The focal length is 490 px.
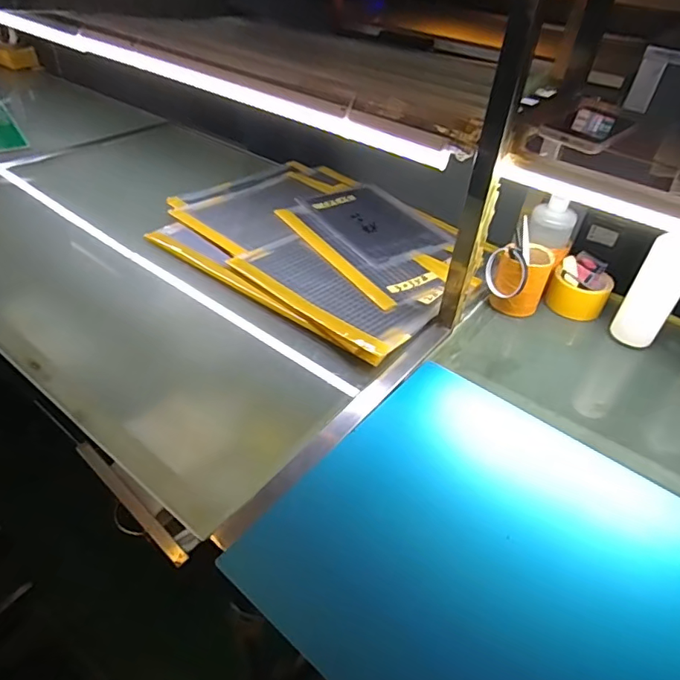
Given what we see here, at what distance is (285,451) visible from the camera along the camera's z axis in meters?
0.684

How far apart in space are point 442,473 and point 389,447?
0.120m

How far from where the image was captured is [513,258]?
797 millimetres

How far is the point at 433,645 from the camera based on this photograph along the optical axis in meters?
0.597

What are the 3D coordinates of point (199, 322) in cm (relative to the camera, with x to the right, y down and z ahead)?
(-26.1, -3.2, 91.6)

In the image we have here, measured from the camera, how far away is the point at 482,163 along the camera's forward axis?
2.081ft

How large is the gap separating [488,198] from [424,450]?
55.7cm

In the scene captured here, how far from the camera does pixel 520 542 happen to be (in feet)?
2.754

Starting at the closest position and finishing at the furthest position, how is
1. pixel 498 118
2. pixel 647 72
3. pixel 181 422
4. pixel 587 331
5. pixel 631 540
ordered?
pixel 498 118
pixel 181 422
pixel 631 540
pixel 587 331
pixel 647 72

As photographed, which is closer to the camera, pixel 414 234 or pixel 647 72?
pixel 414 234

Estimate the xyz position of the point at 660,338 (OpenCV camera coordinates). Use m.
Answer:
(0.504, -0.002, 0.779)

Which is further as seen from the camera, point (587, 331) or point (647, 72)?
point (647, 72)

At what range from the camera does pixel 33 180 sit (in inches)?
51.72

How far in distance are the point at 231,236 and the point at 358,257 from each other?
0.253 m

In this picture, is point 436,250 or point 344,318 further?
point 436,250

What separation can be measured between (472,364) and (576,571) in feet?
1.152

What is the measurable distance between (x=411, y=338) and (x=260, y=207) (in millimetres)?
506

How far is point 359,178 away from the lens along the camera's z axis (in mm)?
1235

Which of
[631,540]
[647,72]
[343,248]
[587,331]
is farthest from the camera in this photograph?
[647,72]

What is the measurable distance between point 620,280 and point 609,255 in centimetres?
4.5

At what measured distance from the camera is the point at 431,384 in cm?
107.1

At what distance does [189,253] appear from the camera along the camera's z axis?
3.034 feet

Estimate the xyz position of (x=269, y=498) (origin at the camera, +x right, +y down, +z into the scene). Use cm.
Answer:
(-8.1, 18.3, 57.0)
